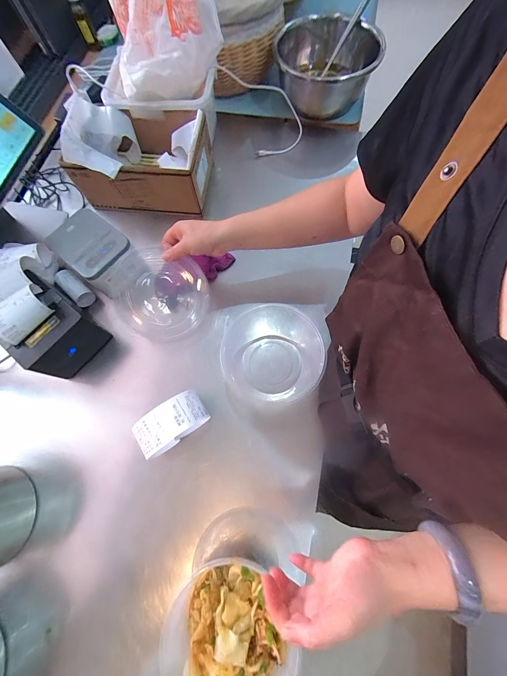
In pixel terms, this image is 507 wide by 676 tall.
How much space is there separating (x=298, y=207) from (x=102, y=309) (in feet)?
1.480

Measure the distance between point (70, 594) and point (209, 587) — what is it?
1.419ft

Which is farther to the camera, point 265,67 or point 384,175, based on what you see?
point 265,67

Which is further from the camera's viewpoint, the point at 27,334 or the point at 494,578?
the point at 27,334

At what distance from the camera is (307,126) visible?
70.1 cm

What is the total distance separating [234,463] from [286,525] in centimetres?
12.7

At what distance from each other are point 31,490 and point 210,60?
0.941 m

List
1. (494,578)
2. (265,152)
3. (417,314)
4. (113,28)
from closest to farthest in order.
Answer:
(417,314) → (494,578) → (265,152) → (113,28)

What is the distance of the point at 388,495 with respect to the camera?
1.228 feet

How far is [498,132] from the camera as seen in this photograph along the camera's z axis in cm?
15.8

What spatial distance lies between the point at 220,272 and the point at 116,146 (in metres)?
0.401

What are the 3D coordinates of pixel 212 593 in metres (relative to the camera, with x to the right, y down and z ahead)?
(-0.057, 0.351, 0.370)

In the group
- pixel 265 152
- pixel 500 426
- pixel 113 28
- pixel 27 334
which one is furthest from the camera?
pixel 113 28

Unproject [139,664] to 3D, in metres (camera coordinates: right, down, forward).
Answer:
(-0.243, 0.700, 0.576)

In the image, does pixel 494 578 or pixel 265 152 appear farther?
pixel 265 152

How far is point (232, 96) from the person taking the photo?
2.406 ft

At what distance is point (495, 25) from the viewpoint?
0.523ft

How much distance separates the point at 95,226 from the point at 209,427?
44.4cm

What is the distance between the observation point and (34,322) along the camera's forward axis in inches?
17.20

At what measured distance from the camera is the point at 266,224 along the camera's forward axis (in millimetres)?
418

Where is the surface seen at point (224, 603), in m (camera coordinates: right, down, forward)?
(-0.039, 0.360, 0.364)

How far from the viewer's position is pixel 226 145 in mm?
688

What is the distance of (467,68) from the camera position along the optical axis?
17.4 cm
